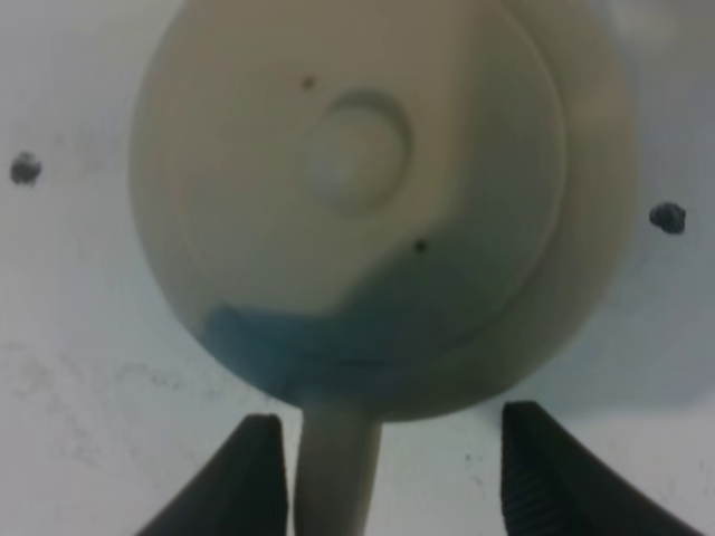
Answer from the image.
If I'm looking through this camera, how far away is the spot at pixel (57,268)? 17.5 centimetres.
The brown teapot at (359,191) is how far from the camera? 15.9 centimetres.
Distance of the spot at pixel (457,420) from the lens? 10.8 centimetres.
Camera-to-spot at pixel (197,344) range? 17.4 centimetres.
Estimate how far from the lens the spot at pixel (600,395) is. 17.0 centimetres.
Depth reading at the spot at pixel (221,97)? 15.9 centimetres.
